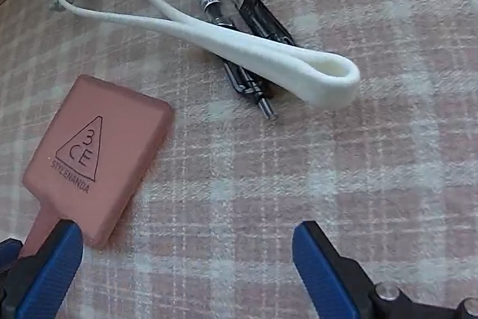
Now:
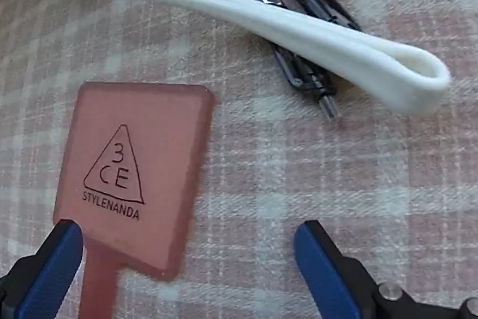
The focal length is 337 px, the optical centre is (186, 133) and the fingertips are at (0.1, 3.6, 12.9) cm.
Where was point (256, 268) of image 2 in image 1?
[211, 241]
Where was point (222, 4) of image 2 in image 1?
[182, 26]
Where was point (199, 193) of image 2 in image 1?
[166, 181]
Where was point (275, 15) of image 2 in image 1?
[220, 34]
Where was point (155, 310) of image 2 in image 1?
[134, 282]
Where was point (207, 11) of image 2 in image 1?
[170, 33]
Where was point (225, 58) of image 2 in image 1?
[187, 71]
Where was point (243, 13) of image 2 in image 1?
[197, 34]
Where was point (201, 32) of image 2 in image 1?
[169, 50]
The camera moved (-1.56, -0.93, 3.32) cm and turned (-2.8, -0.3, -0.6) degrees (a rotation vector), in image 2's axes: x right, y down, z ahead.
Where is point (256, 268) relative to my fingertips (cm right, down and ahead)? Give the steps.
In image 1: (211, 241)
Lens distortion: large, but it has little effect on this depth
Without the rotation = (211, 241) rotated by (2.8, 0.3, 0.6) degrees = (211, 223)
Parallax in x = 211 - 256 = -45 px
Pixels from centre = 211 - 186 = 25 px
Depth = (focal length * move right - pixels from centre * move ahead) / parallax = (337 * (-1.56) - 25 * 3.32) / (-45) = (-525.72 - 83) / (-45) = -608.72 / (-45) = 13.5 cm
Right of the camera ≈ 3.0 cm
Down from the camera ≈ 5.8 cm
Offset = (right, down, depth) - fingertips = (3.0, 5.8, 13.5) - (0.1, 3.6, 12.9) = (2.9, 2.2, 0.6) cm
Would the fingertips close on that exact spot? no
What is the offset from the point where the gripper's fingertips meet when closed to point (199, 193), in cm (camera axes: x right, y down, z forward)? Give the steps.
In image 1: (166, 181)
Lens distortion: small
Without the rotation = (166, 181) rotated by (2.8, 0.3, 0.6) degrees = (167, 164)
Parallax in x = 167 - 199 = -32 px
Pixels from centre = 167 - 186 = -19 px
Depth = (focal length * move right - pixels from centre * move ahead) / parallax = (337 * (-1.56) - (-19) * 3.32) / (-32) = (-525.72 - (-63.08)) / (-32) = -462.64 / (-32) = 14.5 cm
Right of the camera = (x - centre x) * depth / focal length = (199 - 186) * 14.5 / 337 = 0.6 cm
Down from the camera = (y - centre y) * depth / focal length = (193 - 133) * 14.5 / 337 = 2.6 cm
Offset = (right, down, depth) - fingertips = (0.6, 2.6, 14.5) - (0.1, 3.6, 12.9) = (0.5, -1.0, 1.6) cm
Would the fingertips close on that exact spot? no
